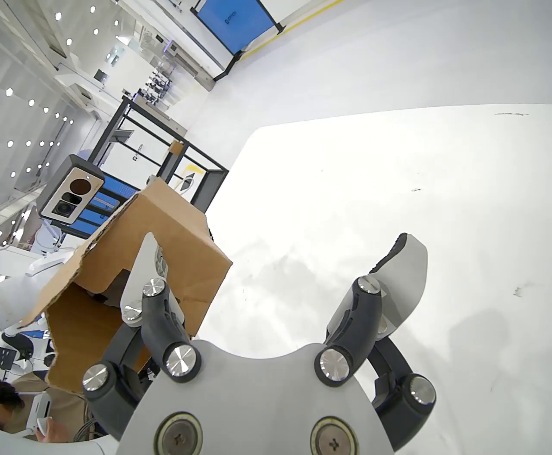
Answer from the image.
Give me the range from the camera to the carton at pixel (173, 225). In millimeters, please. Tell me briefly. Answer: Estimated at 141 millimetres.
whether the spot at pixel (293, 279) is farther from the viewer than the spot at pixel (424, 204)
(Y/N) Answer: Y
Are the camera and the spot at pixel (205, 355) separated by more than 120 millimetres? (Y/N) Answer: N
Let me know the depth of the spot at pixel (343, 410). In millimeters, please. Tell me briefly. Answer: Maybe 49 millimetres.
